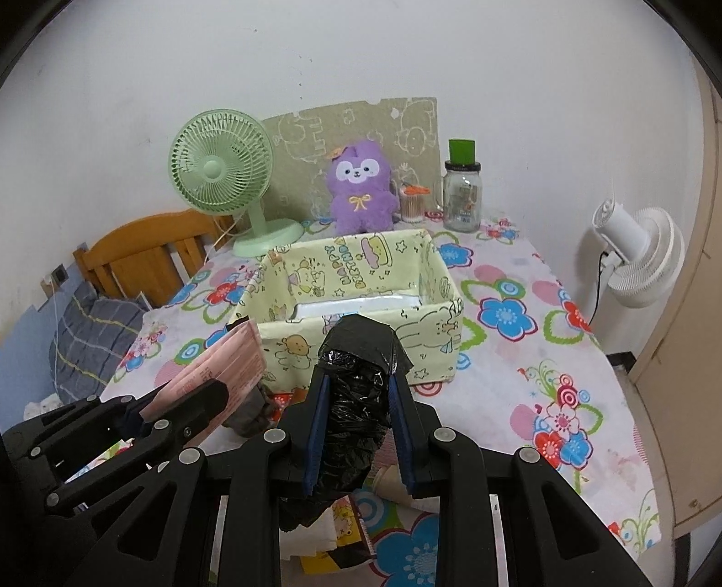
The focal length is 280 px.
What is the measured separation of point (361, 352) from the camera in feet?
0.408

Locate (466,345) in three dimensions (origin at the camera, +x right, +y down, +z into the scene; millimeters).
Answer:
(120, 58, 298)

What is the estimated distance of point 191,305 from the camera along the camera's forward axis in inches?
17.74

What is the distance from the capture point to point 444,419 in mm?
230

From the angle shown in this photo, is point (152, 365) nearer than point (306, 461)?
No

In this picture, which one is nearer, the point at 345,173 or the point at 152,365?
the point at 152,365

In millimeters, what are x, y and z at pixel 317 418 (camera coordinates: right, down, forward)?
(-14, 41, 86)

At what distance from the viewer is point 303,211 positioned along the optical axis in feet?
2.315

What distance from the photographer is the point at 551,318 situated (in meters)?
0.310

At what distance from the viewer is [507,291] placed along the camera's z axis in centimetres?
36.8

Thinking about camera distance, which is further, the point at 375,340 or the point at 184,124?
the point at 184,124

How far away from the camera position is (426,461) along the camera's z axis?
68mm

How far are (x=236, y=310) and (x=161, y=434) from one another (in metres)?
0.166

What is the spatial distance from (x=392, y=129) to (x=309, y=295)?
0.449 metres

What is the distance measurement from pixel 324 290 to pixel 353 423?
268 millimetres

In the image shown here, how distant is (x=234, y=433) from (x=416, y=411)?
0.231 metres

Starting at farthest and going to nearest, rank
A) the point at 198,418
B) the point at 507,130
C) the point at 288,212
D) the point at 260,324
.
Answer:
the point at 288,212 > the point at 507,130 > the point at 260,324 > the point at 198,418

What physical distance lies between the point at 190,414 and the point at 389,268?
28.4 centimetres

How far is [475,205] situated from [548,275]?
204 mm

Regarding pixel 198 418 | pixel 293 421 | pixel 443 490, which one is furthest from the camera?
pixel 198 418

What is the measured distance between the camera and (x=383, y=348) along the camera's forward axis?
12.8 cm

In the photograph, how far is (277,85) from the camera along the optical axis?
1.680 feet

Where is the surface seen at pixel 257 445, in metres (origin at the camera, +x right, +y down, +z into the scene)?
(-0.030, 0.044, 0.070)
